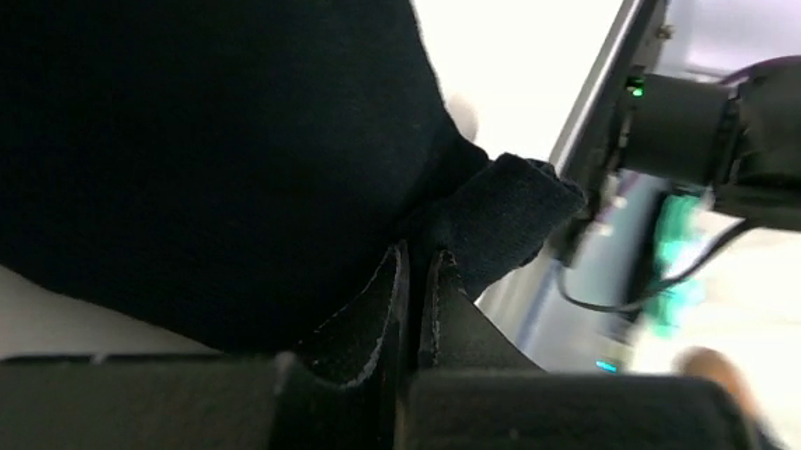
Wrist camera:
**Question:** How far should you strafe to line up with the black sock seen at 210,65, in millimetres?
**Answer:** left: 33 mm

